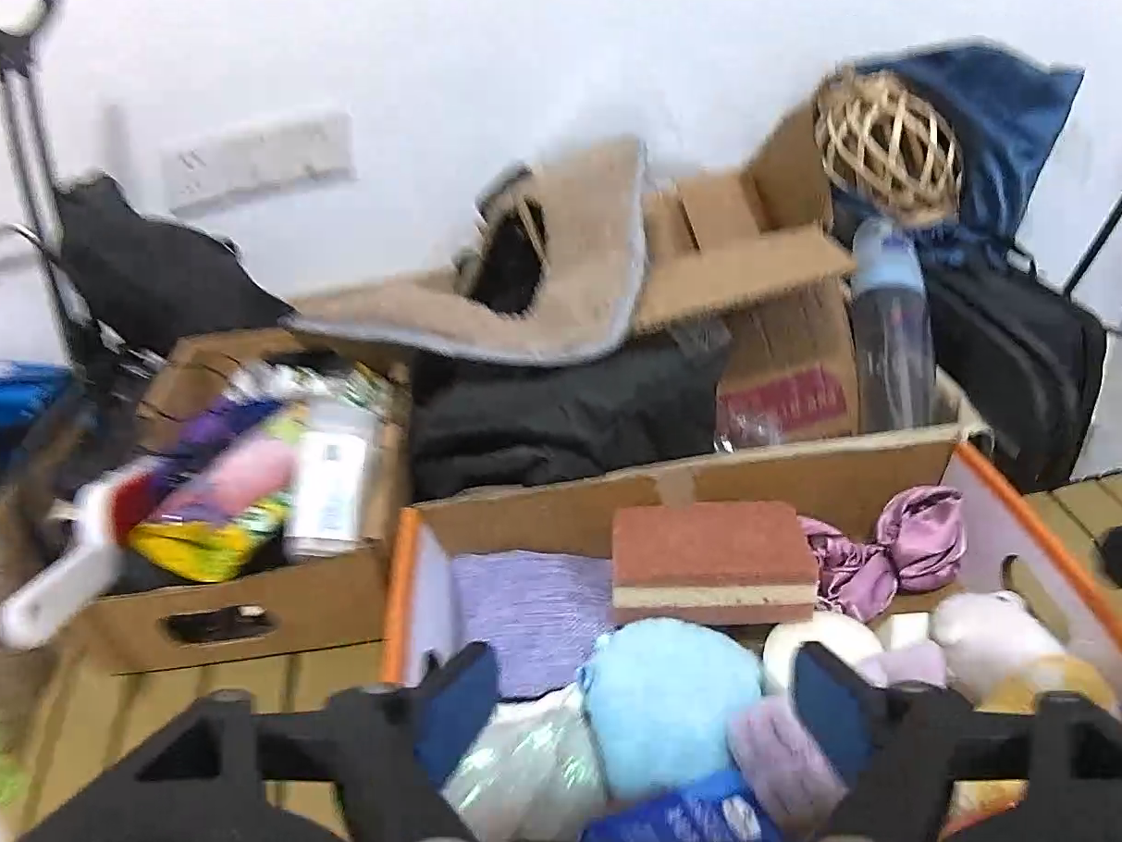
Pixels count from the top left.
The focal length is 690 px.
Prompt: If the pale plush toy were slid straight toward the red sponge block at (713, 563), would it move right or left across the image?
Response: left

Prompt: If the photo were flipped horizontally, which side would the black bag at (1012, 350) be on, left or right?
Response: left

Prompt: Drawing a vertical line through the wicker ball at (892, 137), how many of the red sponge block at (713, 563) and the wicker ball at (892, 137) lie strictly to its left in the picture: one or none?
Response: one

Prompt: If the pale plush toy were pushed sideways toward the image's nearest edge, would it go left or right?
Response: right

Prompt: After turning this image a quarter turn clockwise, is the pink satin scrunchie above or below the light blue plush ball at (670, 701)?
Response: below

Prompt: If the light blue plush ball at (670, 701) tows the pink satin scrunchie behind it, which way is the pair heading in the image, right or left?
Response: left

